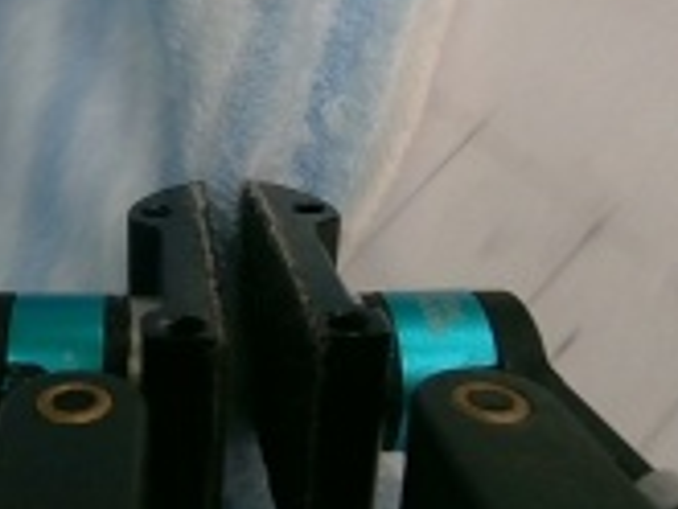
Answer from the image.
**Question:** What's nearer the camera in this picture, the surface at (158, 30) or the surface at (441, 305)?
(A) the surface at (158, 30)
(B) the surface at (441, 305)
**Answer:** B

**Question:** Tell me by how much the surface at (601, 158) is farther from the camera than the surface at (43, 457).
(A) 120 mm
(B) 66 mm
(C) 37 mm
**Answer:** B

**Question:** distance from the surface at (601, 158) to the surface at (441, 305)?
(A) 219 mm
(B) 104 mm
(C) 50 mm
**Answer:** C

